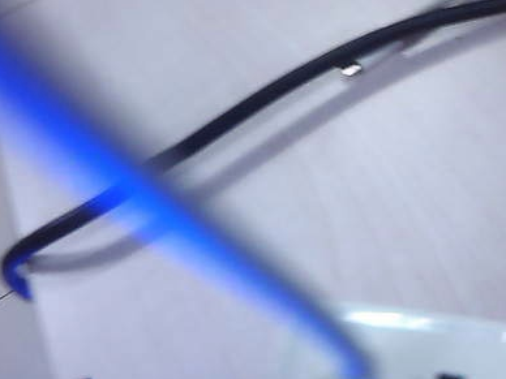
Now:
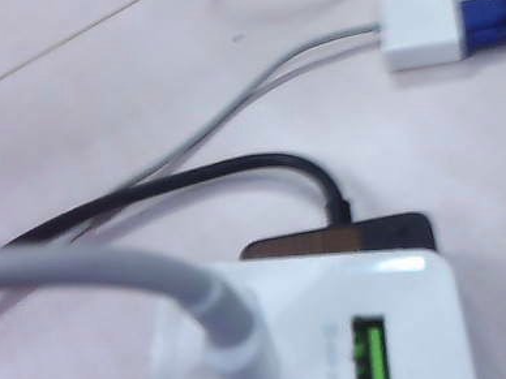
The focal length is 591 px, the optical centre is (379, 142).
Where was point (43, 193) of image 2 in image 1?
[334, 9]
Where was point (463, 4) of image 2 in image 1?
out of view
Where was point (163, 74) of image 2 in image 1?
out of view
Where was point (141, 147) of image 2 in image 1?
out of view
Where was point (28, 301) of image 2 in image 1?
[346, 119]
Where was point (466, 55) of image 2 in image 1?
out of view
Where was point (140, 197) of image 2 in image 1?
[464, 18]
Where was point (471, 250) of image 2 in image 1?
out of view
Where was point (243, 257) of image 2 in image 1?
out of view
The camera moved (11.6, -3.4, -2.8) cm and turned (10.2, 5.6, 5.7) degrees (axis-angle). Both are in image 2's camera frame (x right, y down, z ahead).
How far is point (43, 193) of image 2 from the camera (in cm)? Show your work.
Same point in image 1: (334, 9)
Lens distortion: small
With the camera's turn undone = (334, 9) rotated by (-10.2, -5.6, -5.7) degrees = (269, 123)
Parallax in x = 269 − 43 = 226 px
Pixels from centre = 269 − 379 = -110 px
Depth = (focal length × move right − pixels from centre × move ahead) / parallax = (591 × 11.6 − (-110) × (-2.8)) / 226 = (6855.6 − 308) / 226 = 6547.6 / 226 = 29.0 cm
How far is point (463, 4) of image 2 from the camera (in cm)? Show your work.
Same point in image 1: out of view, so can't triangulate
Depth ≈ 30.5 cm
